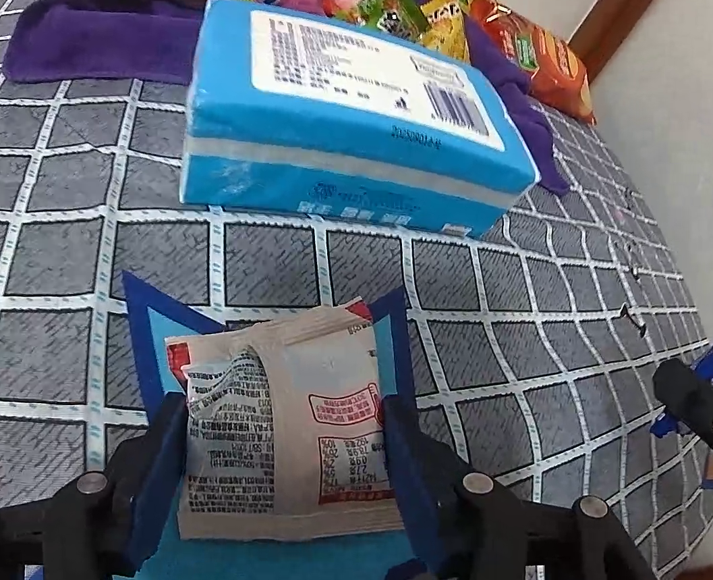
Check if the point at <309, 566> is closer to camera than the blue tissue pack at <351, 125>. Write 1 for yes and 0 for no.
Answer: 1
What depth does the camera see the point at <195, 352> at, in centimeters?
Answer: approx. 11.0 centimeters
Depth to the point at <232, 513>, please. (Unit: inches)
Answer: approx. 3.6 inches
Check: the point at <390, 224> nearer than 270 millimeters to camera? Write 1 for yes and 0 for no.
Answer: 1
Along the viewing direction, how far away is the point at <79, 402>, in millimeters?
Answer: approx. 100 millimeters
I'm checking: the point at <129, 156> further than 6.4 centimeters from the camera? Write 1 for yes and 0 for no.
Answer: 1
